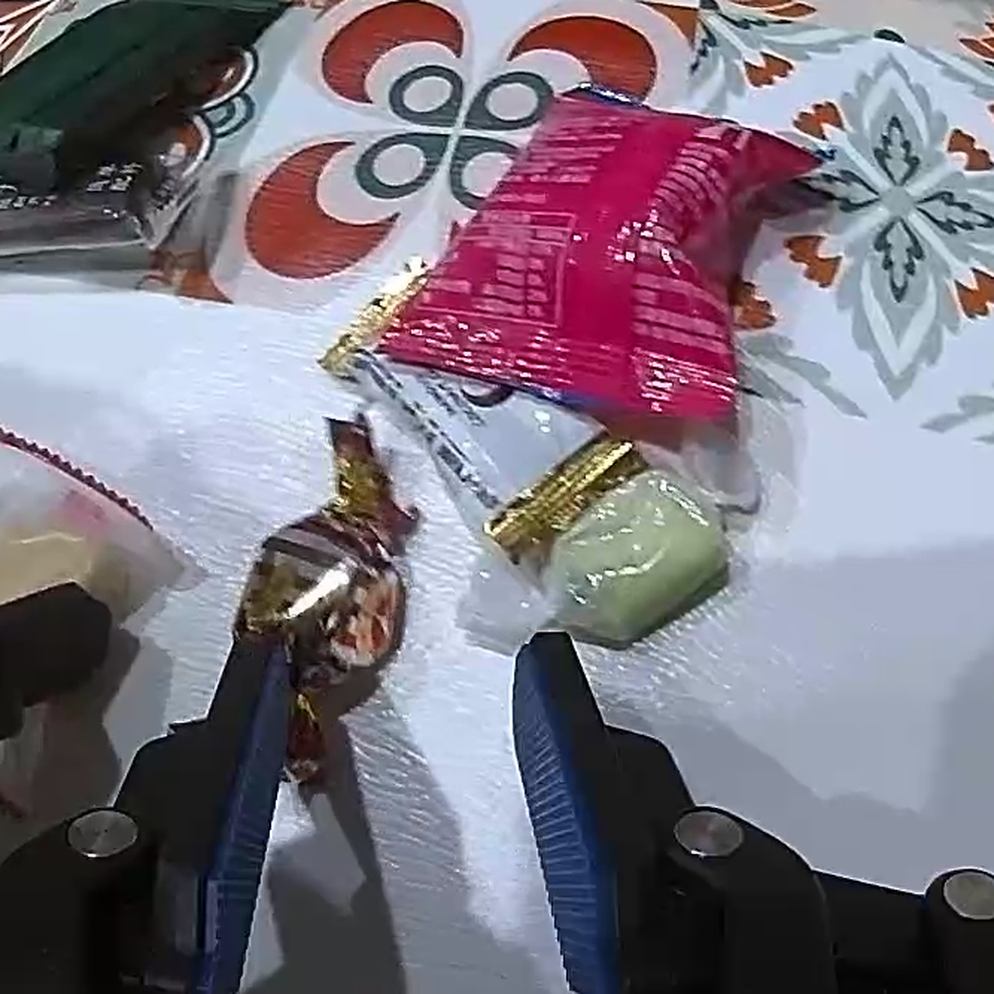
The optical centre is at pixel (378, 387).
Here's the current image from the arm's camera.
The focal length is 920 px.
Q: Give the position of the pale green sweet in the camera frame (x right, y down, z forward), in cm.
A: [3.6, 2.1, 13.0]
Q: Determine the vector, in cm, from the camera's origin to the pink packet, with components along x right, y down, z forward.
A: [2.9, -2.1, 13.2]
